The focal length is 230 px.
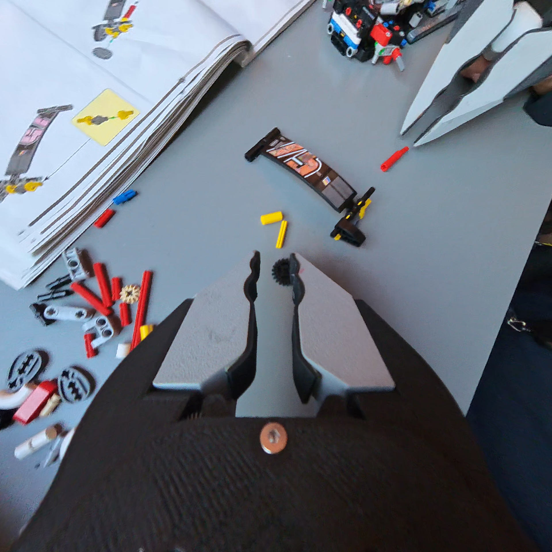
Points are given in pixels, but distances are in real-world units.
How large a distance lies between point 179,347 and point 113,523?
0.131 ft

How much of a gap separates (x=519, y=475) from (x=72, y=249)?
0.408 metres

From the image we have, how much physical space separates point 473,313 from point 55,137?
35.7 cm

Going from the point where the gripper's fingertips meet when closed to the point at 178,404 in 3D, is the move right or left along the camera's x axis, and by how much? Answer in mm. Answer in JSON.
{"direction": "left", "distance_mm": 25}

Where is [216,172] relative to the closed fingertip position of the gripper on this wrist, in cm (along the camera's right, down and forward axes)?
(-4.9, -7.0, 3.8)

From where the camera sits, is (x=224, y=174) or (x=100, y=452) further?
(x=224, y=174)

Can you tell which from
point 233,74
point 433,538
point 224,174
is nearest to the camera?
point 433,538

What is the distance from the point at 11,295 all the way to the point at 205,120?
18.9 cm

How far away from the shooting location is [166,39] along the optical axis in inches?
7.29

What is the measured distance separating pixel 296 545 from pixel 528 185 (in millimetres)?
364

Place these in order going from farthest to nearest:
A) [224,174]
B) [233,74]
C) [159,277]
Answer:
[233,74]
[224,174]
[159,277]

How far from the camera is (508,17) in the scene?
17.0cm

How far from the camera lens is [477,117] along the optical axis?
0.254m

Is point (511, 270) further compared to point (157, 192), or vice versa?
point (511, 270)

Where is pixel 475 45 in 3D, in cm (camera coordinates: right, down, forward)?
(15.5, -17.9, 18.0)

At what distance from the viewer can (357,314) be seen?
0.088 meters

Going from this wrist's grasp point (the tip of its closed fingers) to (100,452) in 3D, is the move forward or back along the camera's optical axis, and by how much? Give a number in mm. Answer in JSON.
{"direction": "back", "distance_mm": 102}

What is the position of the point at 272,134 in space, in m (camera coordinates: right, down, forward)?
(-0.003, -0.121, 0.198)

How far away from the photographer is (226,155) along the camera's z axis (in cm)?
19.5

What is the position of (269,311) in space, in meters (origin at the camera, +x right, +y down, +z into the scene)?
(-0.005, 0.027, 0.175)

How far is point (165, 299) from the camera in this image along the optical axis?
0.538 ft

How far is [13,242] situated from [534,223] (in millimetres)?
442

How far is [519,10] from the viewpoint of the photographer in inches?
6.74

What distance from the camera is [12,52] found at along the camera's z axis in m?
0.172

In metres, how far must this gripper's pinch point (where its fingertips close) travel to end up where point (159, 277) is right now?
0.086

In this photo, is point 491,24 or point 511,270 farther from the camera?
point 511,270

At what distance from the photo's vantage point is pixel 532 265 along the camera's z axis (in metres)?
0.314
